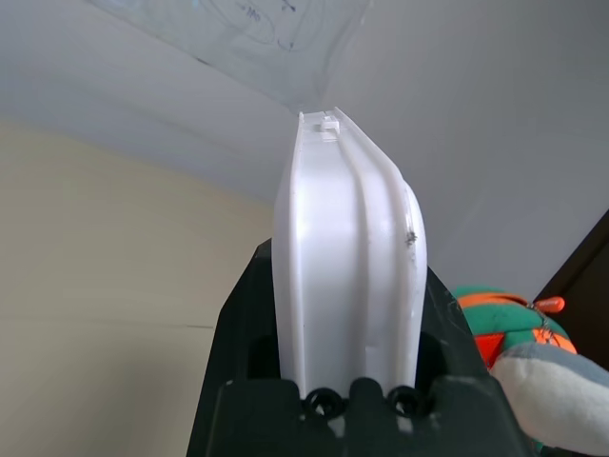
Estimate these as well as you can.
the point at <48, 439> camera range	27.5 cm
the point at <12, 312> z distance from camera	34.7 cm
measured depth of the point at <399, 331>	6.9 cm
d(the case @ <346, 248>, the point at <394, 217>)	1.1 cm
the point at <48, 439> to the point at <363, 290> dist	32.0 cm
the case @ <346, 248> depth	7.0 cm
